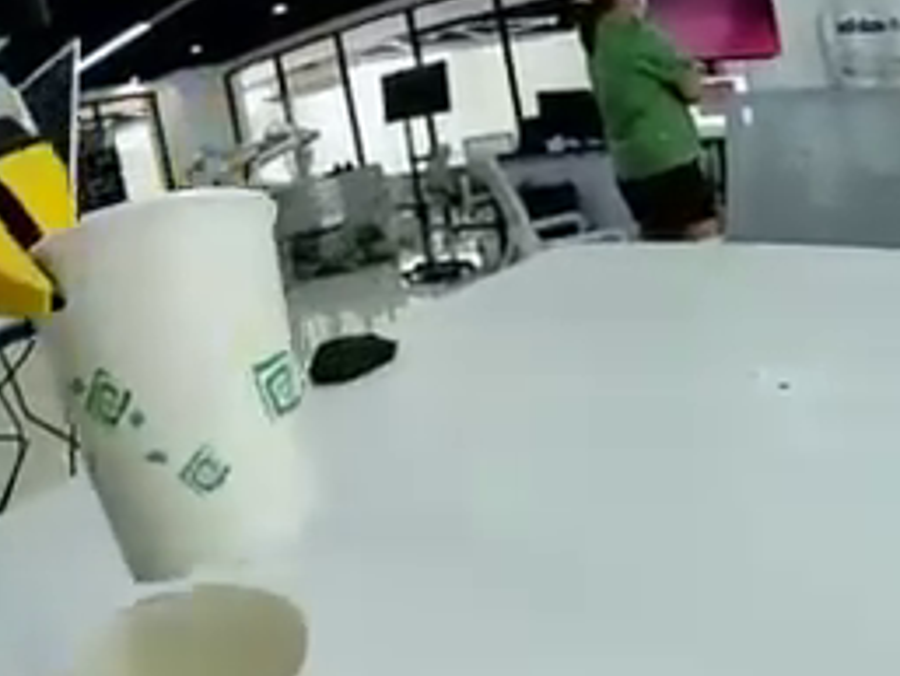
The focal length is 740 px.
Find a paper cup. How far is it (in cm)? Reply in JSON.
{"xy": [169, 338], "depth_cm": 15.7}
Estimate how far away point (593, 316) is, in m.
0.795
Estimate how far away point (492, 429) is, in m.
0.564
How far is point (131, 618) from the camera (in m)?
0.208
